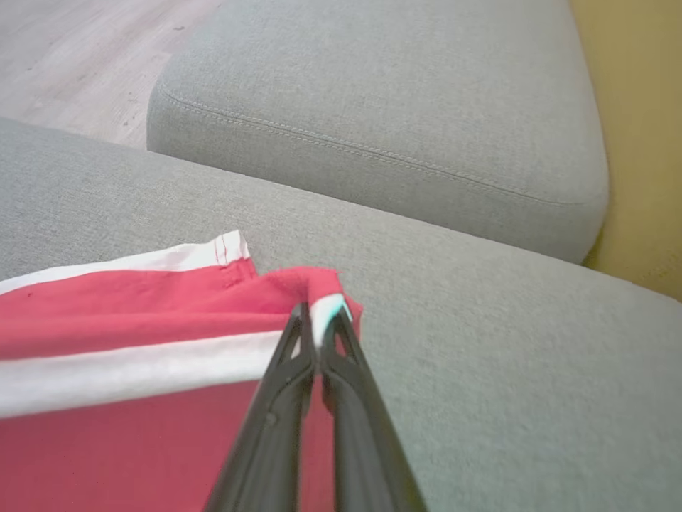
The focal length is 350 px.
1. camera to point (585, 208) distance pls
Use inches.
16.0 inches from the camera.
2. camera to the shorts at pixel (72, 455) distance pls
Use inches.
5.8 inches from the camera.
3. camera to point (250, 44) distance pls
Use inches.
16.8 inches from the camera.
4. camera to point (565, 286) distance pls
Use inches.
10.9 inches from the camera.
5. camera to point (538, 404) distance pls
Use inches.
8.2 inches from the camera.
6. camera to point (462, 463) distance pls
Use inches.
7.1 inches from the camera.
